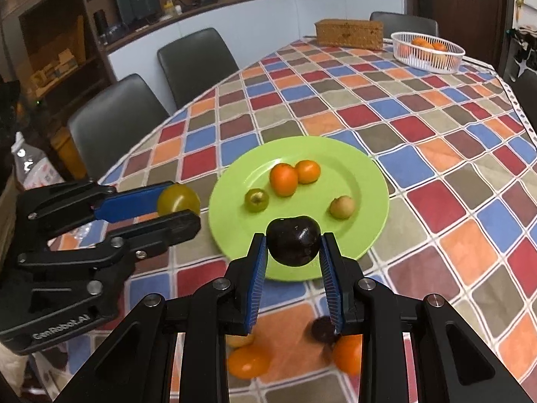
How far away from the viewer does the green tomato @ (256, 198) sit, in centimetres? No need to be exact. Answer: roughly 27 cm
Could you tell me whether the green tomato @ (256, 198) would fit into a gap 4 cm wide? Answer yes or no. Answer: yes
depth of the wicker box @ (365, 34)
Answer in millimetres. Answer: roughly 711 mm
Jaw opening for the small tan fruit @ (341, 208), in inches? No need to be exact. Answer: roughly 1 in
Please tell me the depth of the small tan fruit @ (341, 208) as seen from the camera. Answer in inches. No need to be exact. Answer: roughly 10 in
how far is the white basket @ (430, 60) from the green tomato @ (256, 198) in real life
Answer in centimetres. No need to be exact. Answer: roughly 68 cm
